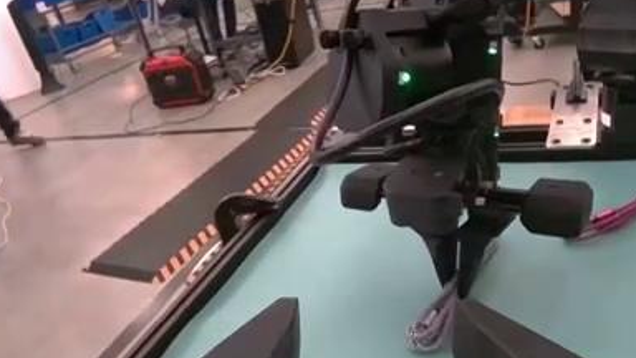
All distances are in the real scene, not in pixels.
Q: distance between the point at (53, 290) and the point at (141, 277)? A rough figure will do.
0.4 m
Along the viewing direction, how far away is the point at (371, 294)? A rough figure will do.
0.5 m
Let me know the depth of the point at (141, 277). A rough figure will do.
2.2 m
